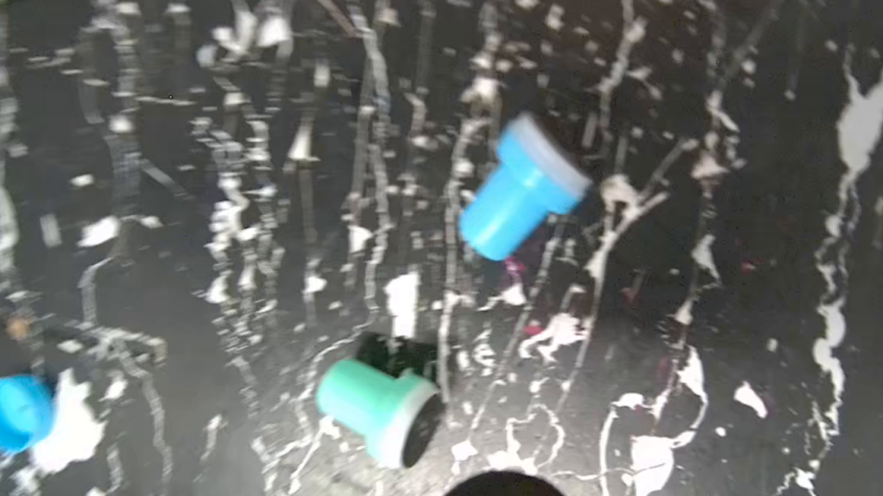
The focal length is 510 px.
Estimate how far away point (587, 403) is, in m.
0.16
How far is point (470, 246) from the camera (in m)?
0.16
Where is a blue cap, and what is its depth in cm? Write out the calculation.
Position in the image: (13, 409)
Edge pixels: (4, 377), (23, 450)
Size in the image = sqrt((23 - 4)**2 + (450 - 377)**2) = 75 px
Physical size ~ 2.7 cm
Distance from the camera = focal length * physical size / size in the image = 510 * 2.7 / 75 = 18.4 cm
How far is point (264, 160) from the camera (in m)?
0.17
